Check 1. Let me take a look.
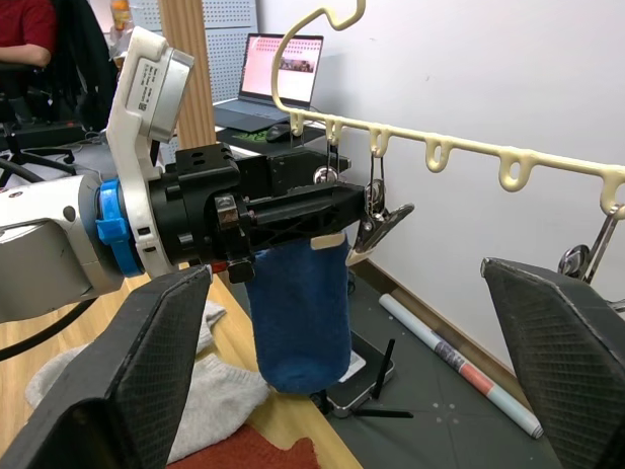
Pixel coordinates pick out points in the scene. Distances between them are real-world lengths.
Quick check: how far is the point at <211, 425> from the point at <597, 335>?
About 31 centimeters
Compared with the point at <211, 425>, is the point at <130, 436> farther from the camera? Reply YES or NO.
NO
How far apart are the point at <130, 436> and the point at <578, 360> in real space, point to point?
About 8 centimeters
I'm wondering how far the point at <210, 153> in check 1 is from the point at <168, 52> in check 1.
About 5 centimeters
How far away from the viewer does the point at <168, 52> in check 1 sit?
About 18 centimeters
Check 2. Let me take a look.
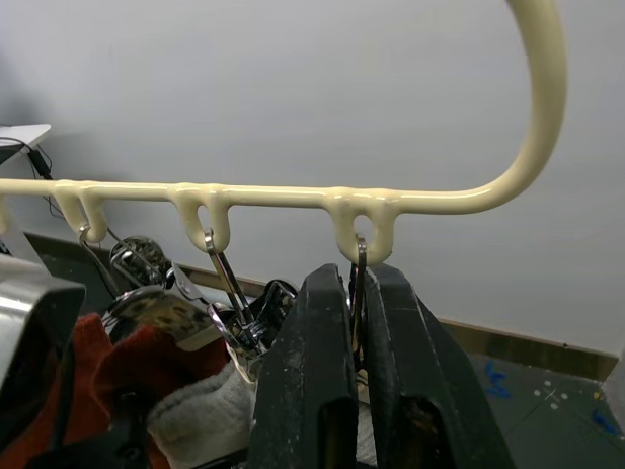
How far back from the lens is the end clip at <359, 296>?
About 9 centimeters
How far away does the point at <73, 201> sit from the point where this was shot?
About 11 centimeters
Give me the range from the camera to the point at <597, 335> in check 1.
About 6 centimeters
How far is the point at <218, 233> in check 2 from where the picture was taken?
About 11 centimeters
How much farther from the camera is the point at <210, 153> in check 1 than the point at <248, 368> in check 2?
9 centimeters
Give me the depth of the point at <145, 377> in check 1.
About 7 centimeters
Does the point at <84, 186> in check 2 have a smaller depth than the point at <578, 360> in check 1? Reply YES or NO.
NO
